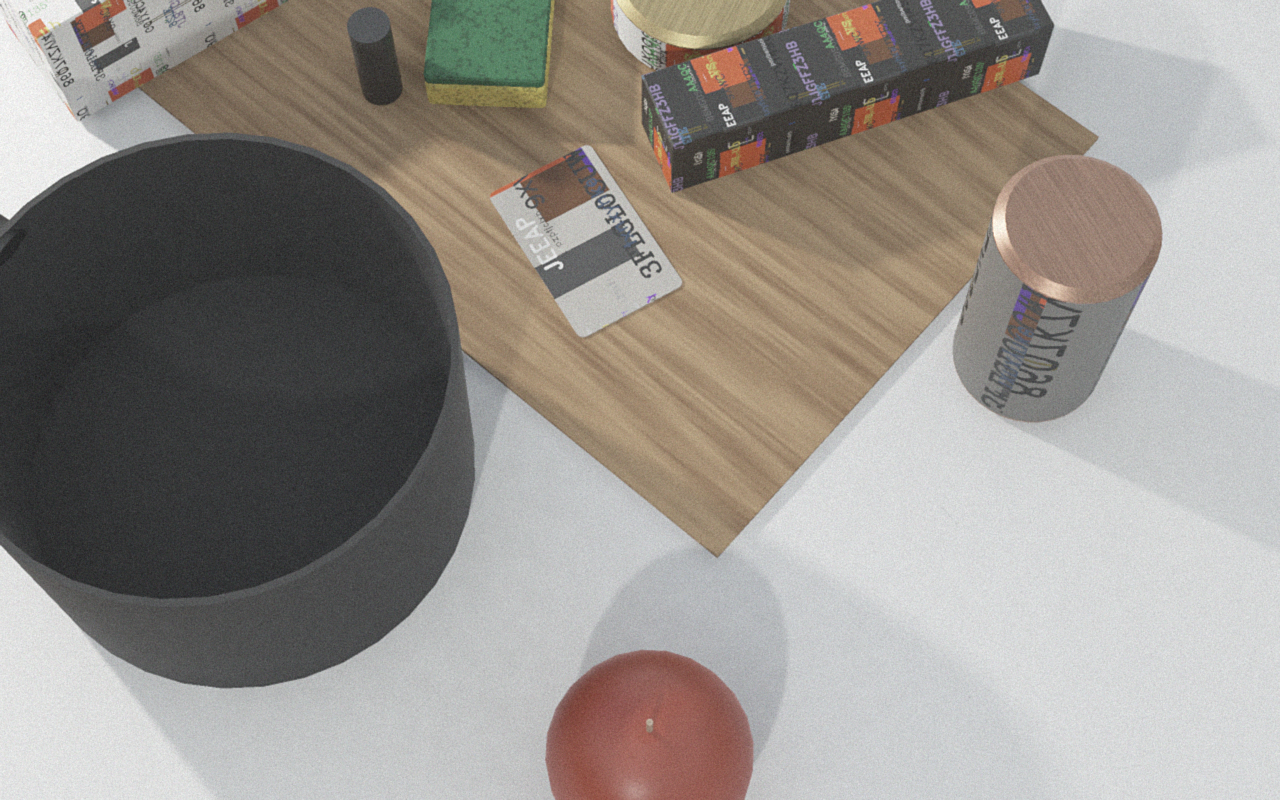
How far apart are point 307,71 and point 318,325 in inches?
5.35

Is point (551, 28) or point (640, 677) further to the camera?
point (551, 28)

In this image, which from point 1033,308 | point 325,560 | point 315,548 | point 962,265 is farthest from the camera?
point 962,265

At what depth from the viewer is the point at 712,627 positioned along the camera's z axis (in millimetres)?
834

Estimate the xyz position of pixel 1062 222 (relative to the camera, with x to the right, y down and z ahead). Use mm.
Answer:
(164, -69, 774)

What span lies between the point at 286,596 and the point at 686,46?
13.07 inches

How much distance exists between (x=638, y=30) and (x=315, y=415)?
0.232 m

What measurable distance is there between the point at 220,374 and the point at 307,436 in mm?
50

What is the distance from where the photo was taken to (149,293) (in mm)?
885

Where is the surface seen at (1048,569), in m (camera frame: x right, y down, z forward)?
(0.173, 0.072, 0.845)

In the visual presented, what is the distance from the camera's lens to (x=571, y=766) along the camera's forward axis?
2.451ft

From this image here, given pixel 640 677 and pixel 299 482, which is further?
pixel 299 482

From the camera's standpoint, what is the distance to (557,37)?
37.54 inches

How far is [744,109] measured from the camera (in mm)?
887

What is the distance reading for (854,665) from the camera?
2.715 ft

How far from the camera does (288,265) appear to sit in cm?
88.9

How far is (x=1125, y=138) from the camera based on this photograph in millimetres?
932

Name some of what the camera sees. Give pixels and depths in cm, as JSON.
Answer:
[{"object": "can", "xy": [1054, 286], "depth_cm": 76.4}, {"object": "pot", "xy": [229, 407], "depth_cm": 87.3}]
